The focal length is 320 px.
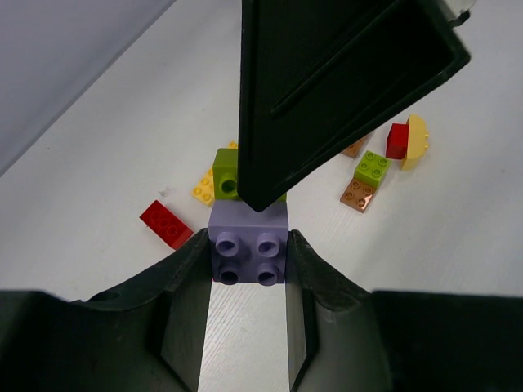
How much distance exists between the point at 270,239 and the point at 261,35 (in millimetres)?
69

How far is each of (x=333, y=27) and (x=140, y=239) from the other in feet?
1.262

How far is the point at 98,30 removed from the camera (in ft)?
1.761

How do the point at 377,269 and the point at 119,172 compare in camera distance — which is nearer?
the point at 377,269

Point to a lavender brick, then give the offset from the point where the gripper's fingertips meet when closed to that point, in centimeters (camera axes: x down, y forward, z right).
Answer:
(249, 246), offset (0.1, -2.4, 0.2)

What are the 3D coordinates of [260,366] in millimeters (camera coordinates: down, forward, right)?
(175, 336, 2)

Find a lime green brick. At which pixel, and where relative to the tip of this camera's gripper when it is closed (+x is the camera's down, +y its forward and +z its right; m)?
(226, 175), offset (-0.027, -0.017, -0.007)

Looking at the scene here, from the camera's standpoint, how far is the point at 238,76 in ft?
1.629

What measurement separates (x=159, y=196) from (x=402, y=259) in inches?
12.46

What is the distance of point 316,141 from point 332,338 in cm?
7.0

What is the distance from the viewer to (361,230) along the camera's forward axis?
37.4cm

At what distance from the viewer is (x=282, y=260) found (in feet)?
0.426

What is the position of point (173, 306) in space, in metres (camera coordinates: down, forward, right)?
(0.026, 0.078, -0.021)

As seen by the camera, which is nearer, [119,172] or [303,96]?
[303,96]

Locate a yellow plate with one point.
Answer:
(204, 189)

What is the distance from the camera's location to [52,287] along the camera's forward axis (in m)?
0.411

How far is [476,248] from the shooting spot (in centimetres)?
34.5

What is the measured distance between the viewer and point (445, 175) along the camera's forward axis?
1.255 ft

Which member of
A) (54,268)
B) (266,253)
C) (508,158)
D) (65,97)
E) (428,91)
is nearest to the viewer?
(428,91)

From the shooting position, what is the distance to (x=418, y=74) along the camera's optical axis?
9.0cm

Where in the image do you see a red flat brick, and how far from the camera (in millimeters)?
[166, 223], 398 millimeters
